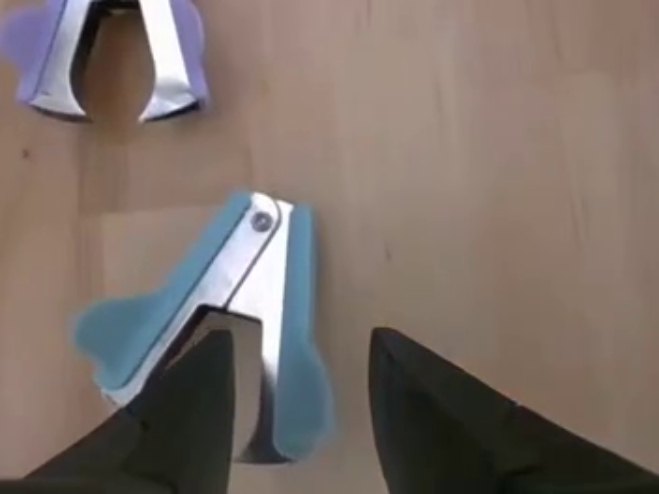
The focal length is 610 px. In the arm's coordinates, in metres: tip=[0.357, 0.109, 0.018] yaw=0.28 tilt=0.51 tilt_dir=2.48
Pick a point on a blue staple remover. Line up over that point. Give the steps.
Blue staple remover: pixel (219, 311)
Spot straight below the gripper: (326, 345)
Error right in the image ~ -0.022 m
Error up in the image ~ 0.006 m
Image right, in the arm's axes = (cos(yaw), sin(yaw)) = (cos(0.28), sin(0.28)) = (0.961, 0.276)
Image up, in the arm's axes = (-sin(yaw), cos(yaw)) = (-0.276, 0.961)
Move = error right * image right + error up * image up = -0.022 * (0.961, 0.276) + 0.006 * (-0.276, 0.961) = (-0.023, 0.000) m
Target = tip + move = (0.357, 0.109) + (-0.023, 0.000) = (0.334, 0.109) m
Length of the move = sqrt((-0.023)**2 + 0.000**2) = 0.023 m
Already lined up (within 0.02 m)? 0.023 >= 0.02, so no
